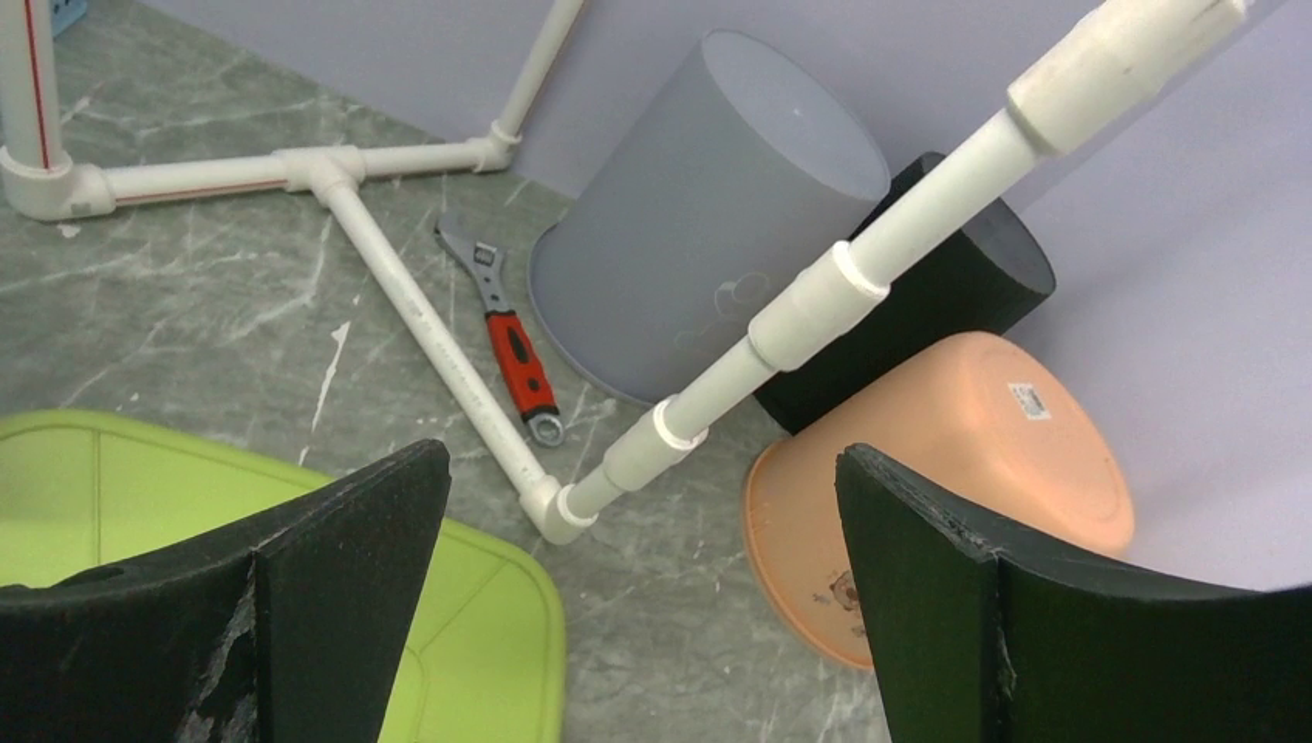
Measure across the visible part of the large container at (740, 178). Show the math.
Physical span ≈ 33.3 cm
Edge pixels: (579, 370), (819, 85)
Apparent span = sqrt((819 - 579)^2 + (370 - 85)^2) = 373 px
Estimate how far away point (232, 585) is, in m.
0.08
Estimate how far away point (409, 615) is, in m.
0.13
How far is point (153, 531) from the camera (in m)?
0.31
